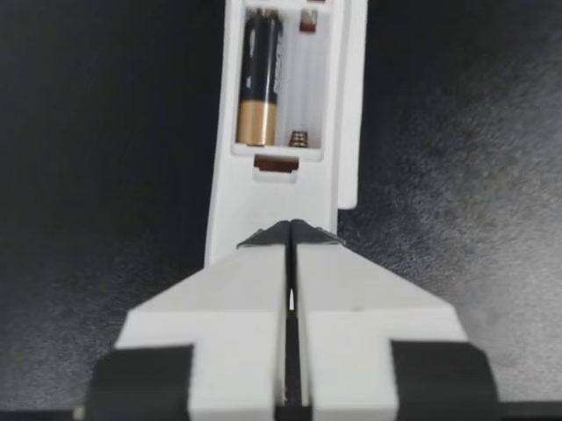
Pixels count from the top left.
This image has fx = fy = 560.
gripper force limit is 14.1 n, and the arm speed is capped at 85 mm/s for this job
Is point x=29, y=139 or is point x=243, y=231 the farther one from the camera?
Point x=29, y=139

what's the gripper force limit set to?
14.1 n

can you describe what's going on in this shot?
a white plastic device lies on a dark surface with its battery compartment open. one battery is in place and the slot next to it is empty. a pair of gripper fingers reaches in from the bottom of the view.

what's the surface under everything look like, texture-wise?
dark with fine pale speckles

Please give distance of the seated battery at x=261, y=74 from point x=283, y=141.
2.7 centimeters

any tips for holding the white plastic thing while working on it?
grip its sides gently, keep it steady

